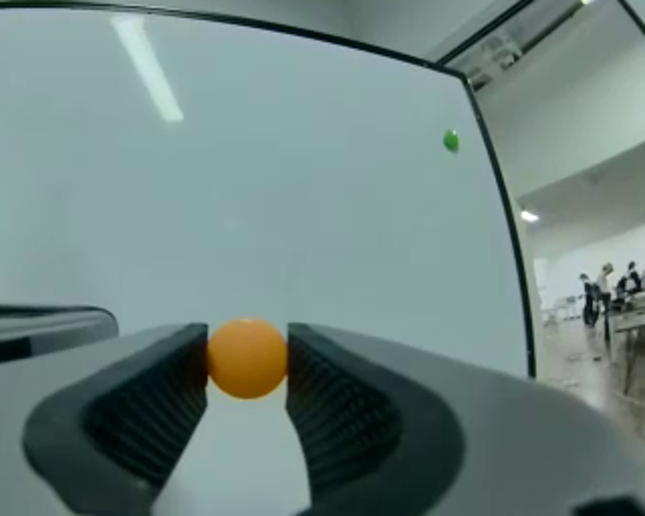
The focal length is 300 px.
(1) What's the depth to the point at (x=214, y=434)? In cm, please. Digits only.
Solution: 25.5
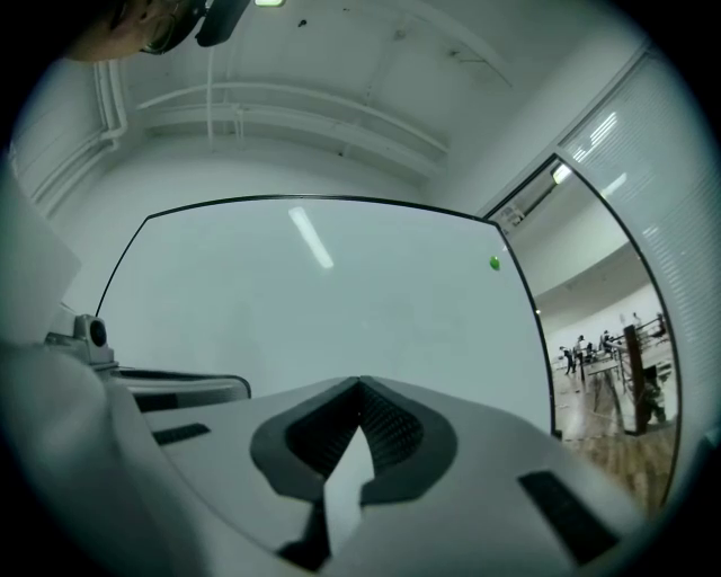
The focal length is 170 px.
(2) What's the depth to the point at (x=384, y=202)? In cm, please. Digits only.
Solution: 38.6
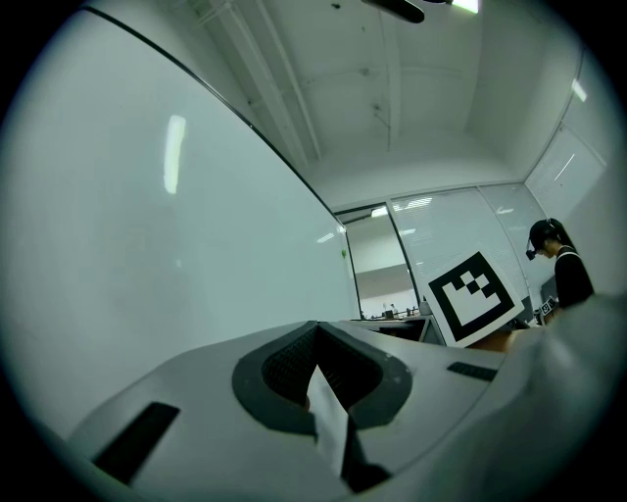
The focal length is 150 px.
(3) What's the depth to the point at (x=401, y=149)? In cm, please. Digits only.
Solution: 167.0
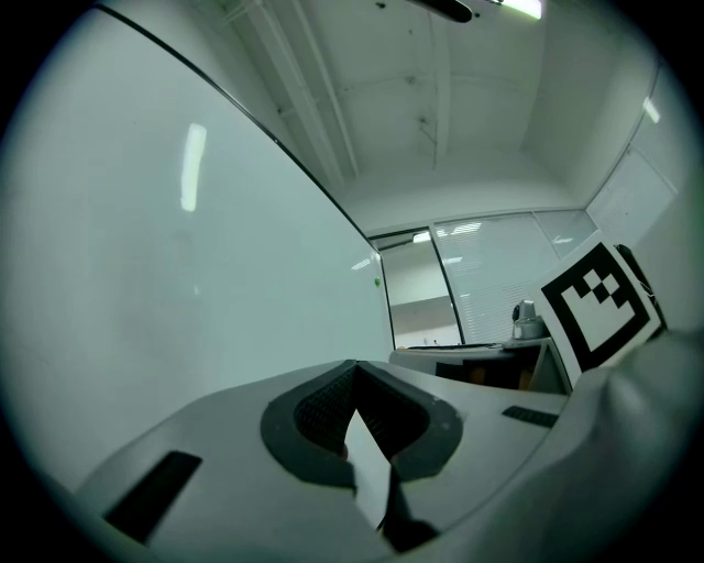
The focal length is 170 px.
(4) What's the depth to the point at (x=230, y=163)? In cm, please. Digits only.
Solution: 16.8
